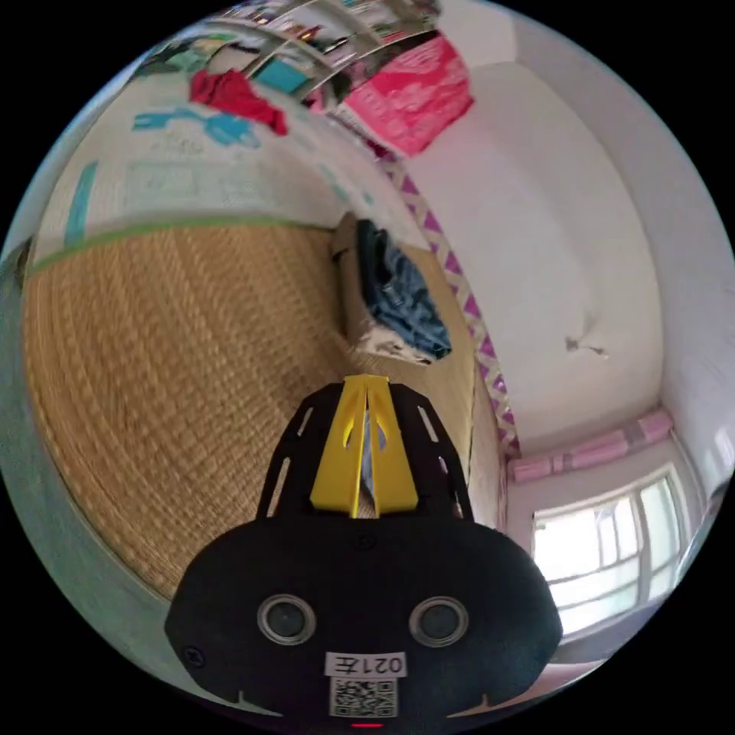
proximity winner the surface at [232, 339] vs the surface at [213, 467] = surface at [213, 467]
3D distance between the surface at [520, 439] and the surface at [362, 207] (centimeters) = 289
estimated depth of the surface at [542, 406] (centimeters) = 199
